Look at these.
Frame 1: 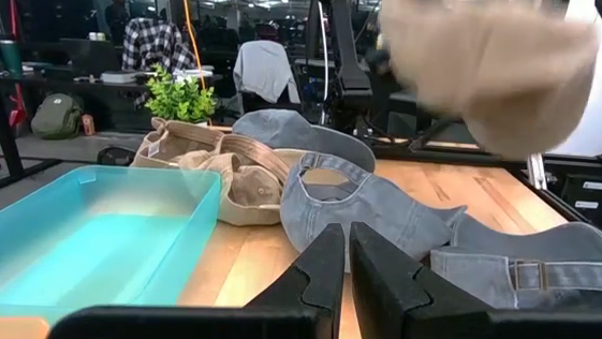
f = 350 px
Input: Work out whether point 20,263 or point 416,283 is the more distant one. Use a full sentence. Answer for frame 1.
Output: Between point 20,263 and point 416,283, the one lying at greater depth is point 20,263.
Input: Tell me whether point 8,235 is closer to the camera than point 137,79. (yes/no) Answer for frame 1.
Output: Yes
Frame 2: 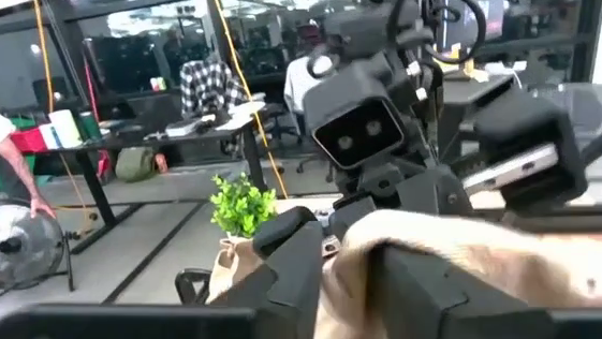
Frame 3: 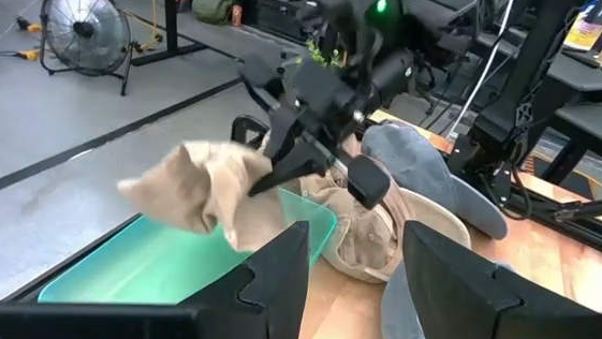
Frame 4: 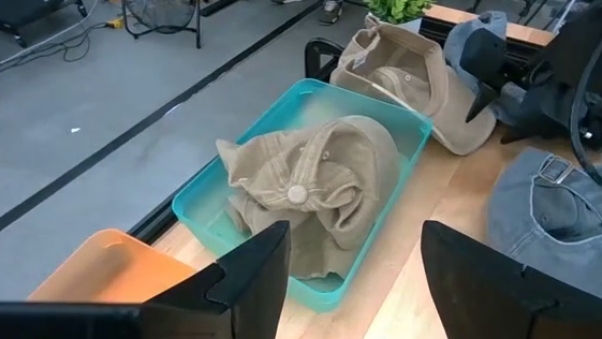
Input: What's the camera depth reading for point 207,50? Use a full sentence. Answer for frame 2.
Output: The z-distance from the camera to point 207,50 is 139.2 inches.
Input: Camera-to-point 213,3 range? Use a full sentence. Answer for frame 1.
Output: The camera depth at point 213,3 is 136.1 inches.
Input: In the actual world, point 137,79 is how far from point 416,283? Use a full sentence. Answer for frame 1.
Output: Taking depth into account, point 137,79 and point 416,283 are 93.3 inches apart.
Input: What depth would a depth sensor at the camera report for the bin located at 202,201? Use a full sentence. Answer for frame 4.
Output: The distance from the camera to the bin located at 202,201 is 15.1 inches.
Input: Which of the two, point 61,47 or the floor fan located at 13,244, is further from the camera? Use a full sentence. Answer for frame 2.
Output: Comparing point 61,47 with the floor fan located at 13,244, the object at greater depth is point 61,47.
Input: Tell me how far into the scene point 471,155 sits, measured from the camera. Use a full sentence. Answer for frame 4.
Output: The distance between the lens and point 471,155 is 18.1 inches.
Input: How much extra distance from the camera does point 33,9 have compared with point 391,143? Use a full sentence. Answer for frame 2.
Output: Depth-wise, point 33,9 exceeds point 391,143 by 123.8 inches.
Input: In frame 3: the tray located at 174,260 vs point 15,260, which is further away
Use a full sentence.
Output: Of the tray located at 174,260 and point 15,260, the one farther from the camera is point 15,260.
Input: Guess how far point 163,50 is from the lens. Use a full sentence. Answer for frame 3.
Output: Relative to the camera, point 163,50 sits at a depth of 122.8 inches.
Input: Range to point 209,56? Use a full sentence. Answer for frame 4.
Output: The distance between the lens and point 209,56 is 96.1 inches.
